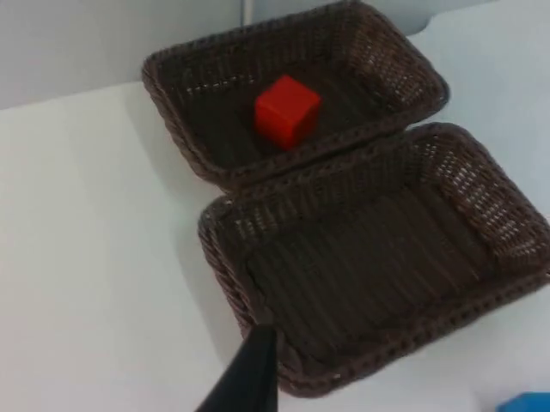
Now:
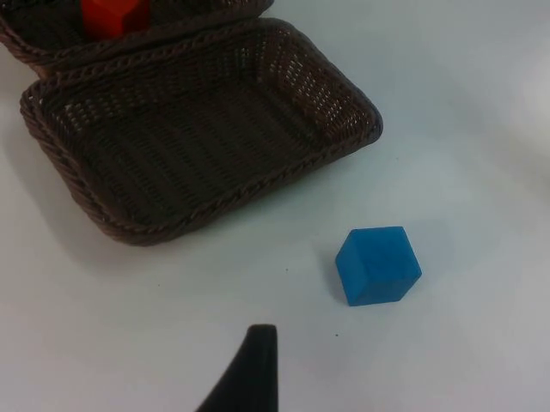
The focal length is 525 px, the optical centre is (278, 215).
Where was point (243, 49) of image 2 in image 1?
[411, 154]
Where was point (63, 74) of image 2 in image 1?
[238, 193]
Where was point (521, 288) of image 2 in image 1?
out of view
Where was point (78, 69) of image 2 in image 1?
[252, 187]
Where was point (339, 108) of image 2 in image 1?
[513, 229]
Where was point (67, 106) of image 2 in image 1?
[238, 221]
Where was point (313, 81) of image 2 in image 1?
[485, 195]
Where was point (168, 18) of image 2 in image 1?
[332, 108]
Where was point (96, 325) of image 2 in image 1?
out of view
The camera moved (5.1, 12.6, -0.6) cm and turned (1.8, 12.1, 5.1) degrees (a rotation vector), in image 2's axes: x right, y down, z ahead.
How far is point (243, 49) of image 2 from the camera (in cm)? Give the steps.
Match in image 1: (411, 154)
Lens distortion: small
Corrected for the turn = (411, 154) rotated by (-1.8, -12.1, -5.1) degrees = (292, 166)
Shift in y = 166 - 49 = 117 px
Pixels from centre = 166 - 215 = -49 px
Depth = (focal length · move down - pixels from centre · move ahead) / shift = (525 · 12.6 - (-49) · (-0.6)) / 117 = (6615 - 29.4) / 117 = 6585.6 / 117 = 56.3 cm
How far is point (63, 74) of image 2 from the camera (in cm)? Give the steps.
Match in image 1: (238, 193)
Lens distortion: small
Corrected for the turn = (238, 193) rotated by (-1.8, -12.1, -5.1) degrees = (122, 218)
Shift in y = 218 - 74 = 144 px
Pixels from centre = 218 - 215 = 3 px
Depth = (focal length · move down - pixels from centre · move ahead) / shift = (525 · 12.6 - 3 · (-0.6)) / 144 = (6615 - (-1.8)) / 144 = 6616.8 / 144 = 46.0 cm
